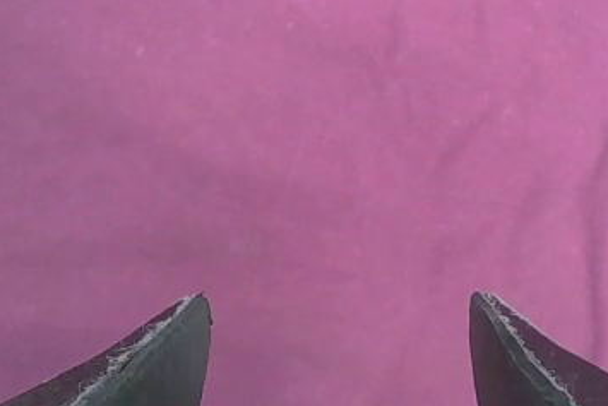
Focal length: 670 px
<question>How far away from the viewer does the cloth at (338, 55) sit?
(A) 5.5 inches
(B) 1.6 inches
(C) 10.2 inches
(D) 3.0 inches</question>
<answer>(C)</answer>
